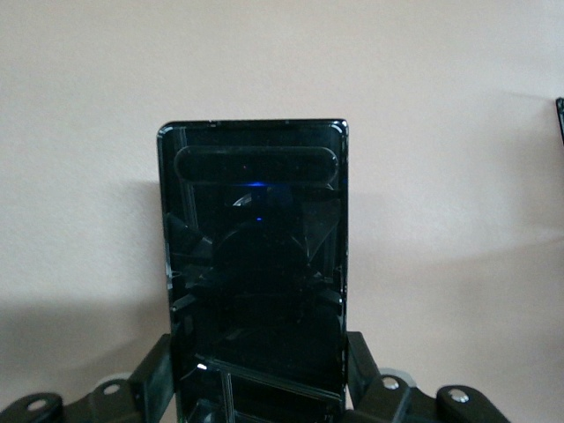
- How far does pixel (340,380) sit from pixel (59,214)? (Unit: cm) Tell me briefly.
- Measured in 3D, the distance from pixel (59,214) to pixel (340,380) is 15.4 cm.
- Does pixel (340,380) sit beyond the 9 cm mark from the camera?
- yes
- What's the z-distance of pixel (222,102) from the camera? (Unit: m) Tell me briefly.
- Pixel (222,102) has a depth from the camera of 0.209 m.
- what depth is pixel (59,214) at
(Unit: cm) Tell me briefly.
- The distance between the lens and pixel (59,214) is 16.9 cm.
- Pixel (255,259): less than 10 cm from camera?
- no
